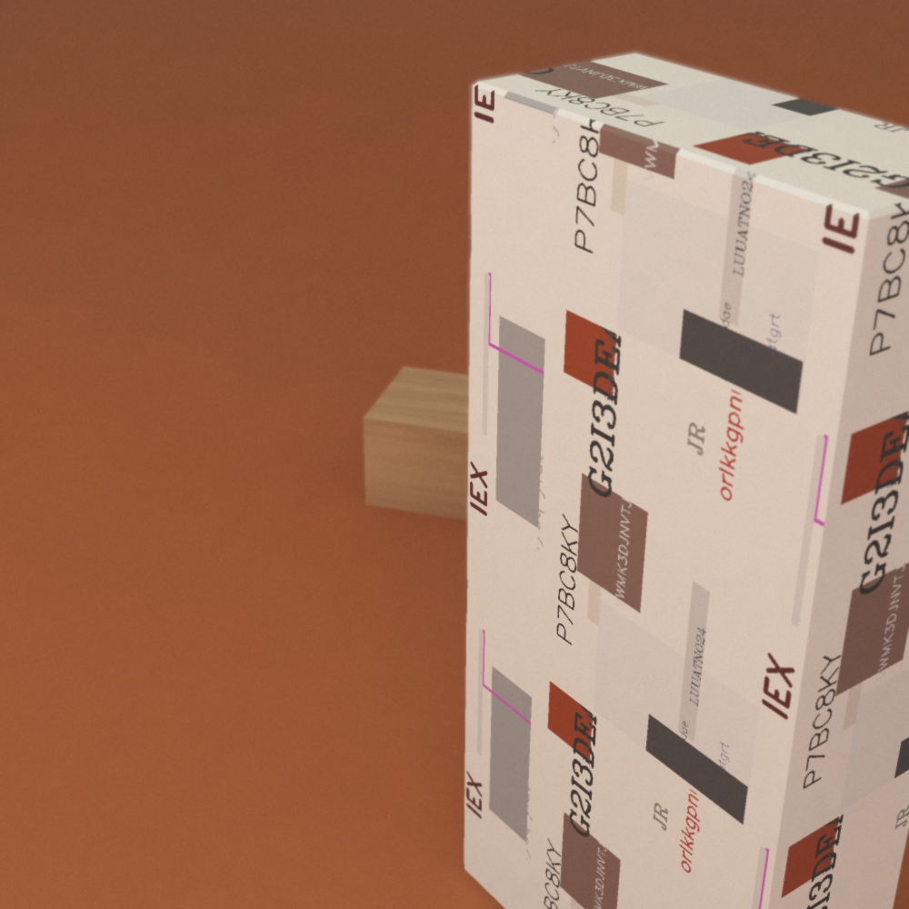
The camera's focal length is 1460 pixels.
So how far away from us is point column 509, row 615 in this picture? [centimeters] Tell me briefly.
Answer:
29.5 cm or so.
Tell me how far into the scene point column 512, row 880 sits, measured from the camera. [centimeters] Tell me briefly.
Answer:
Around 32.6 cm.
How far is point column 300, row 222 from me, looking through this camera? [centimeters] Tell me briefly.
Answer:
Roughly 74.7 cm from the viewpoint.
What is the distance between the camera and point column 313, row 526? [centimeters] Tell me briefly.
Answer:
Roughly 48.1 cm from the viewpoint.
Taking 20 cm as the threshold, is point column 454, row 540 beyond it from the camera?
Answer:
yes
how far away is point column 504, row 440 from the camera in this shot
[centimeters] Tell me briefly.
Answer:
It's about 27.9 cm away.
